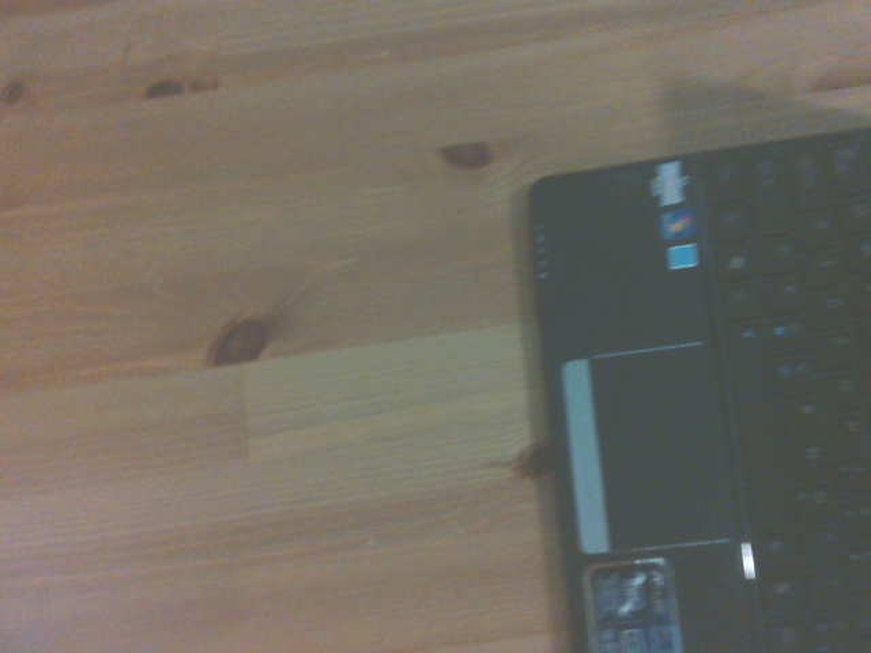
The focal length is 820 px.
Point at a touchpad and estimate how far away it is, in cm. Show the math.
Location: (648, 448)
Edges: (638, 350), (659, 546)
Span in pixels = sqrt((659 - 638)^2 + (546 - 350)^2) = 197 px
Real span ≈ 8.5 cm
Distance = focal length * real span / span in pixels = 820 * 8.5 / 197 = 35.4 cm
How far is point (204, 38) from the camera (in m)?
0.429
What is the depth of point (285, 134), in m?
0.416
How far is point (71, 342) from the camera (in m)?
0.402
